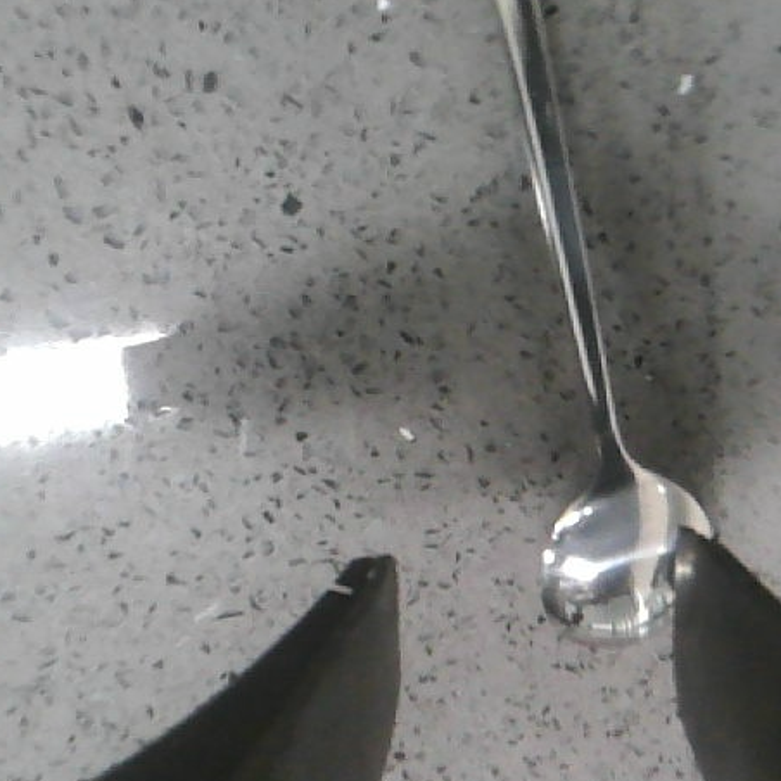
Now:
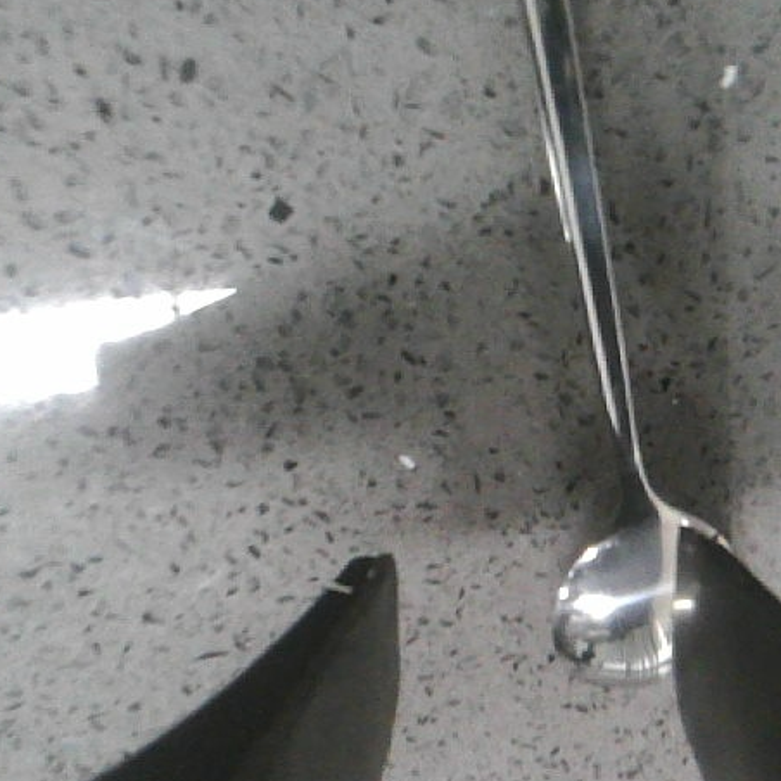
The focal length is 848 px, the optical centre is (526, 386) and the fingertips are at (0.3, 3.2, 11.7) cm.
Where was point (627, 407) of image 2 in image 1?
[603, 383]
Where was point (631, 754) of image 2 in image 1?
[617, 713]
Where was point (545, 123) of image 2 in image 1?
[523, 125]
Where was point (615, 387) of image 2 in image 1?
[593, 363]
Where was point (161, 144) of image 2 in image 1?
[186, 146]
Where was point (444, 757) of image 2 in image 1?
[444, 715]
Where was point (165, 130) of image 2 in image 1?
[189, 134]
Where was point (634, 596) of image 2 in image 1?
[616, 560]
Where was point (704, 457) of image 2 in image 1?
[676, 428]
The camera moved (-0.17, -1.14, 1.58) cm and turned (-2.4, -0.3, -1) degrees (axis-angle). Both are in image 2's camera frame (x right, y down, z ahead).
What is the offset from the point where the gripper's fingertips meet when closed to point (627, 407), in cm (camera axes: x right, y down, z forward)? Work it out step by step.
Same point in image 1: (603, 383)
Lens distortion: small
Corrected for the turn = (603, 383) rotated by (2.4, 0.3, 1) degrees = (608, 349)
Shift in y = 349 − 407 = -58 px
Pixels from centre = 349 − 386 = -37 px
Depth = (focal length × move down − pixels from centre × move ahead) / shift = (848 × (-1.14) − (-37) × 1.58) / (-58) = (-966.72 − (-58.46)) / (-58) = -908.26 / (-58) = 15.7 cm
Right of the camera = (x − centre x) × depth / focal length = (627 − 526) × 15.7 / 848 = 1.9 cm
Down from the camera = (y − centre y) × depth / focal length = (407 − 386) × 15.7 / 848 = 0.4 cm
Offset = (right, down, depth) − fingertips = (1.9, 0.4, 15.7) − (0.3, 3.2, 11.7) = (1.6, -2.8, 4.0) cm
If I closed now, would that point be between the fingertips? no
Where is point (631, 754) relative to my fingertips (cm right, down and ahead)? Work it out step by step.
Same point in image 1: (617, 713)
Lens distortion: small
Corrected for the turn = (617, 713) rotated by (2.4, 0.3, 1) degrees = (615, 675)
Shift in y = 675 − 754 = -79 px
Pixels from centre = 675 − 386 = 289 px
Depth = (focal length × move down − pixels from centre × move ahead) / shift = (848 × (-1.14) − 289 × 1.58) / (-79) = (-966.72 − 456.62) / (-79) = -1423.34 / (-79) = 18.0 cm
Right of the camera = (x − centre x) × depth / focal length = (631 − 526) × 18.0 / 848 = 2.2 cm
Down from the camera = (y − centre y) × depth / focal length = (754 − 386) × 18.0 / 848 = 7.8 cm
Offset = (right, down, depth) − fingertips = (2.2, 7.8, 18.0) − (0.3, 3.2, 11.7) = (1.9, 4.6, 6.3) cm
If I closed now, would that point be between the fingertips? no
